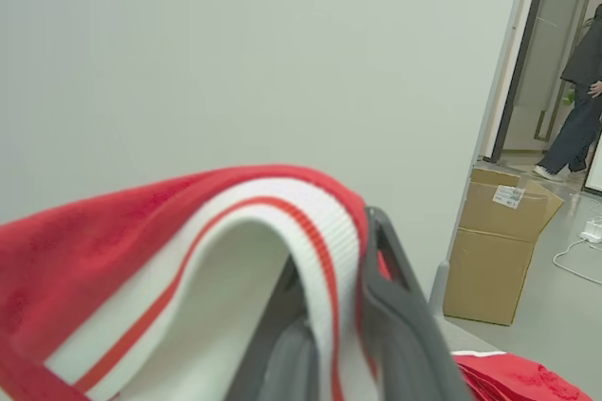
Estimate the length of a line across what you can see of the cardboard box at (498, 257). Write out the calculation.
Physical size ≈ 52.0 cm
Opposite edges: (482, 321), (519, 178)
Size in pixels = sqrt((519 - 482)^2 + (321 - 178)^2) = 148 px
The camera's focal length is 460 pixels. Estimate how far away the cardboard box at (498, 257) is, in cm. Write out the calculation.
Depth = focal length * physical size / size in pixels = 460 * 52.0 / 148 = 161.6 cm
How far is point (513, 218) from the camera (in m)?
1.572
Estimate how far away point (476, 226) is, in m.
1.548
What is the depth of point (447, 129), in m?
1.041
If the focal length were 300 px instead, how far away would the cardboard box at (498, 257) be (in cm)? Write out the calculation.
Depth = focal length * physical size / size in pixels = 300 * 52.0 / 148 = 105.4 cm
